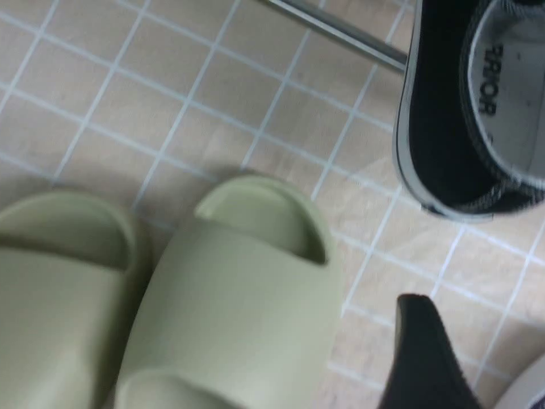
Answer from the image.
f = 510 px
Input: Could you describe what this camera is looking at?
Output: The camera looks down at a floor of beige tiles with pale grout lines. A pair of light green slip-on sandals sits at the lower left, and a black shoe with a grey lining is at the upper right beside a thin metal bar. A dark shape and part of a white object show at the lower right.
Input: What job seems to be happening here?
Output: It looks like footwear is being handled or tidied, though the exact task isn't clear from this one view.
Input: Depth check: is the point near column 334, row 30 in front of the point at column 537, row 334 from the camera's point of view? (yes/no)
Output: Yes.
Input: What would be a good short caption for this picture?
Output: Green slides and a black shoe on tiles
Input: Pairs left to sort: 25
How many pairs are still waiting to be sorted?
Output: 25 pairs
